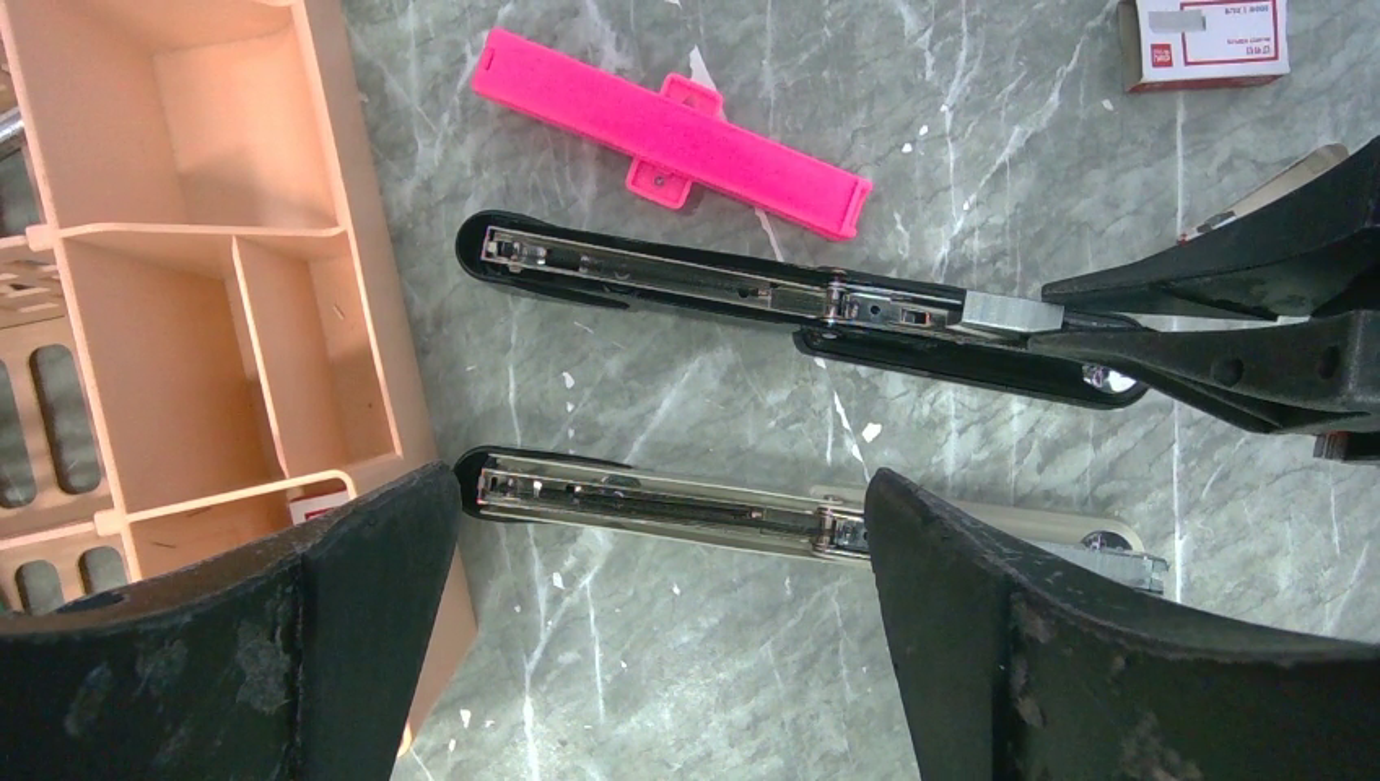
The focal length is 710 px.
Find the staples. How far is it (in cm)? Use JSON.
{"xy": [1009, 313], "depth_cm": 26.0}
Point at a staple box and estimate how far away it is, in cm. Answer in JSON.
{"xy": [1206, 41], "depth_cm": 29.6}
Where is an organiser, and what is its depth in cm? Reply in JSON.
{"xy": [194, 277], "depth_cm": 24.5}
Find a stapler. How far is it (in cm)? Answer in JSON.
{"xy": [685, 280], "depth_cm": 26.7}
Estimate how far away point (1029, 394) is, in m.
0.300
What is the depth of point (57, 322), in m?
0.267
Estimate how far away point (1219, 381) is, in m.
0.191
